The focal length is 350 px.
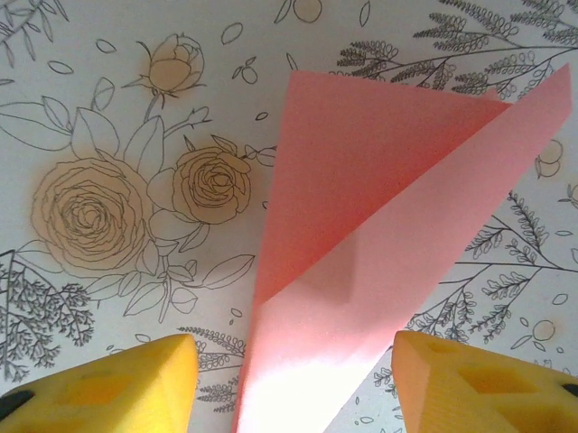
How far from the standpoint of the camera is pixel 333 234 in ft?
0.38

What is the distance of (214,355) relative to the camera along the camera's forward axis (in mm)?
129

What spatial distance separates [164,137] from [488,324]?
137 mm

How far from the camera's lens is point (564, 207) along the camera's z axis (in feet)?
0.43

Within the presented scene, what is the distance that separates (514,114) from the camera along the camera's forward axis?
94 millimetres

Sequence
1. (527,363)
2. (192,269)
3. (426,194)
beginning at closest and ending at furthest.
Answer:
(527,363) → (426,194) → (192,269)

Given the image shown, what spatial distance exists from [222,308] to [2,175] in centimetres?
8.5

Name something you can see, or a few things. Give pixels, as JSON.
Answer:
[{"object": "paper plane", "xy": [361, 225]}]

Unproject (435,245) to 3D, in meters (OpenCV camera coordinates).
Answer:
(0.043, 0.009, 0.106)

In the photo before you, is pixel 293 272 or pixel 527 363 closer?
pixel 527 363

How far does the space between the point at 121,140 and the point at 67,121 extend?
1.8 centimetres

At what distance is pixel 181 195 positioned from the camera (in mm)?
119

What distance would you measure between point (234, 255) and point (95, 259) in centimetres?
4.8

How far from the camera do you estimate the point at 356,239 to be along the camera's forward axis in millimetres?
98

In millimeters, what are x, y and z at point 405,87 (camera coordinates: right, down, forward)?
(36, -41, 112)

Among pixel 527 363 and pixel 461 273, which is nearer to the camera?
pixel 527 363

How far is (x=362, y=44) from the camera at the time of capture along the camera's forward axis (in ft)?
0.38

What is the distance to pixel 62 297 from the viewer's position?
12.2cm
